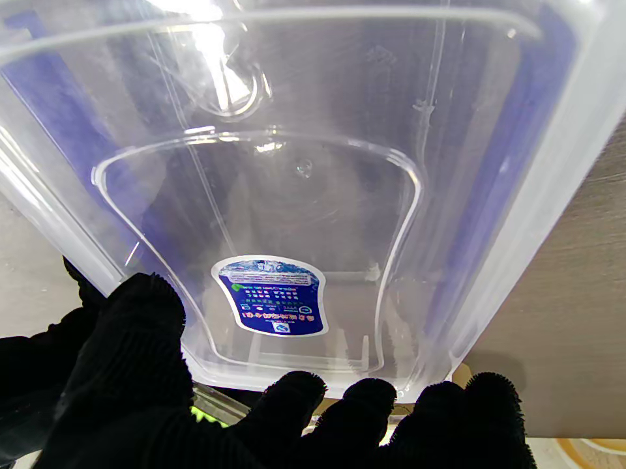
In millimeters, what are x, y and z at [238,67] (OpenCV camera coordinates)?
(-23, -51, 110)

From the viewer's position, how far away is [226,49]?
107mm

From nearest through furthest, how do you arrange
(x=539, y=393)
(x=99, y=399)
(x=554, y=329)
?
(x=99, y=399)
(x=554, y=329)
(x=539, y=393)

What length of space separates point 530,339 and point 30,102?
0.330 metres

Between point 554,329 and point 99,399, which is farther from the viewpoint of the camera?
point 554,329

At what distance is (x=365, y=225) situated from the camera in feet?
0.493

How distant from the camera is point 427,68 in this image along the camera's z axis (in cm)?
10.8

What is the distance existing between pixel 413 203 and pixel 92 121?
122 mm

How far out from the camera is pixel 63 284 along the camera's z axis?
0.293m

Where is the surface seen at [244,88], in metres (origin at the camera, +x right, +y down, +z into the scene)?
(-0.022, -0.046, 0.115)

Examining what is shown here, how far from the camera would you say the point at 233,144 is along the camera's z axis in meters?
0.128

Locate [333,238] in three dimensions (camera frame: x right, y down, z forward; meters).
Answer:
(0.009, 0.002, 0.155)

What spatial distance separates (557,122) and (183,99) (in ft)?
0.383

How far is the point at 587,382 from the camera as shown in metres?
0.321

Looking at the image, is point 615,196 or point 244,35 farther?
point 615,196

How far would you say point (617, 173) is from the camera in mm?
157

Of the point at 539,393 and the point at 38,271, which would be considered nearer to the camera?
the point at 38,271

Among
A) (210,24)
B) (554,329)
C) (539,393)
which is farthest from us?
(539,393)

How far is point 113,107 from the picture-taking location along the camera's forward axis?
120 millimetres

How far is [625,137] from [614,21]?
69 mm

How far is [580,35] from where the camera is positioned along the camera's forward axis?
96mm
